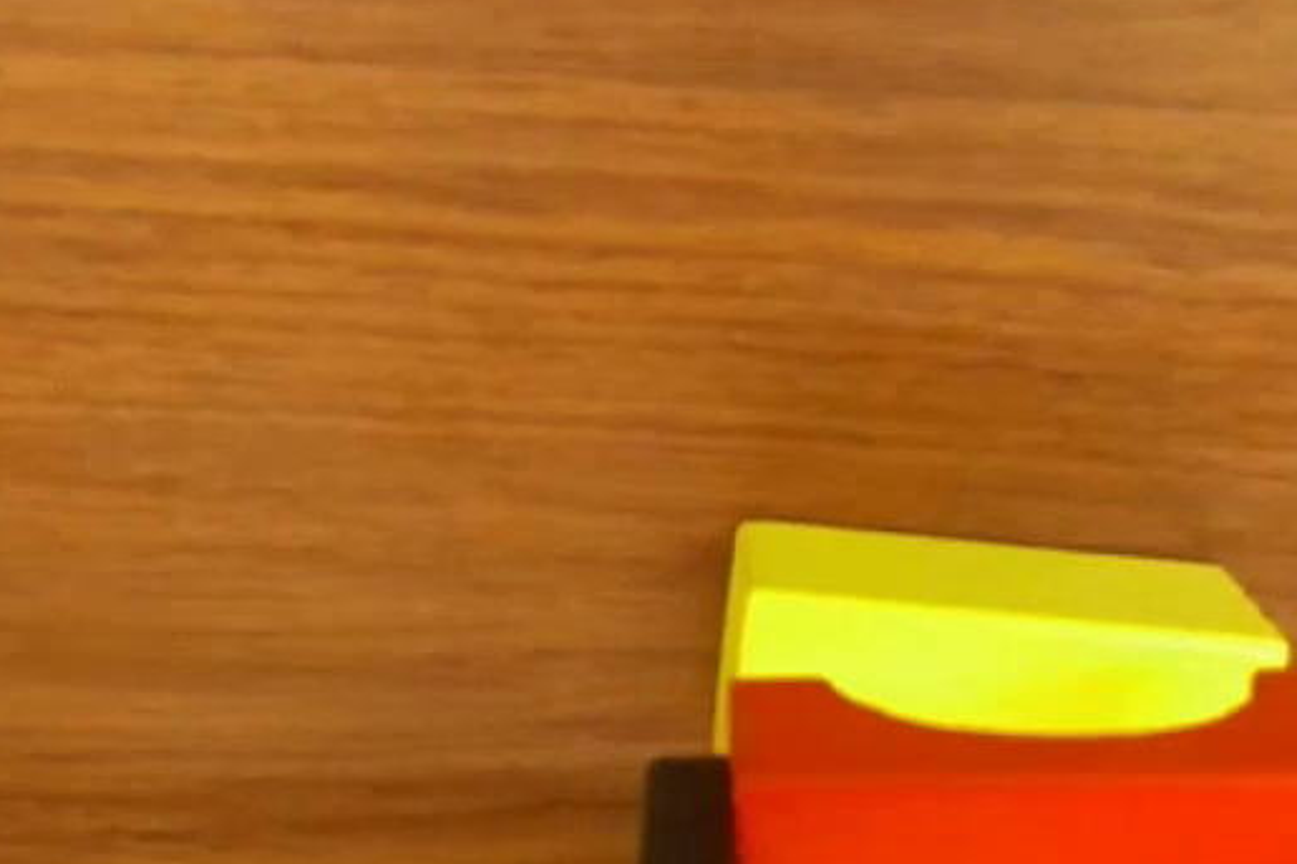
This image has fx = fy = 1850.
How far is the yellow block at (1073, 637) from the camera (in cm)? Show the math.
True size ≈ 6.0 cm
Opposite edges: (724, 637), (1283, 637)
Size in the image = 1283 - 724 = 559 px
Depth = focal length · true size / size in the image = 1850 · 6.0 / 559 = 19.9 cm
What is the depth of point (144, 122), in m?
0.213
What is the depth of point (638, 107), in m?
0.215
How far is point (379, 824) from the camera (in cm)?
24.5
